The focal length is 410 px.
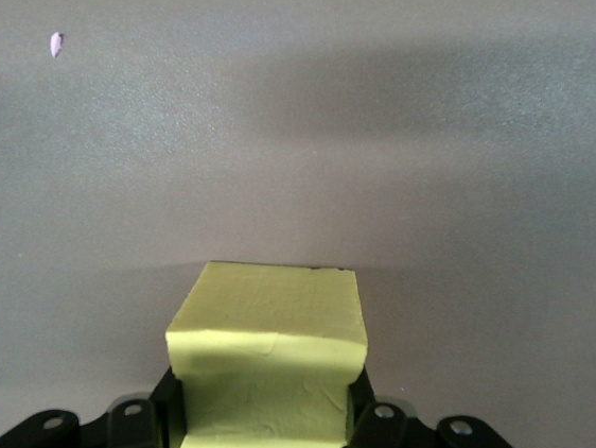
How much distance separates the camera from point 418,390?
0.651 ft

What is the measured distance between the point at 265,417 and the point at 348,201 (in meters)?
0.089

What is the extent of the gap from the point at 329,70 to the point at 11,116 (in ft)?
0.427

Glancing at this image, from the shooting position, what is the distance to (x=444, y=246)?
0.178 metres

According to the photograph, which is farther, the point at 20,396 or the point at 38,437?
the point at 20,396

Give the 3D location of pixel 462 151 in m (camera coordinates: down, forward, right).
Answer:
(-0.029, 0.167, 0.067)

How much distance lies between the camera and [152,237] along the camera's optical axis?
17.9 cm

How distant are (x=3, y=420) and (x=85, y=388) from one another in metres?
0.050

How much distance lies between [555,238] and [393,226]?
7.0 cm

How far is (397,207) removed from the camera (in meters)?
0.174

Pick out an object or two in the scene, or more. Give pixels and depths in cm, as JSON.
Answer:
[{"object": "yellow block", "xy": [265, 380], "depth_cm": 12.8}]

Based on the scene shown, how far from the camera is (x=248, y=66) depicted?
0.160 m

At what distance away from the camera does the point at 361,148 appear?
0.549 feet

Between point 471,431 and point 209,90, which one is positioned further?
point 209,90

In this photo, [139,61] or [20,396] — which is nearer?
[139,61]

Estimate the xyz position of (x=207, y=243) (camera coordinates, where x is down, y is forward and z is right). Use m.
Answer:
(0.009, 0.180, -0.040)

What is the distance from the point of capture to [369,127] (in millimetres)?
165

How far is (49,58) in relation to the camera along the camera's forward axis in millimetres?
160
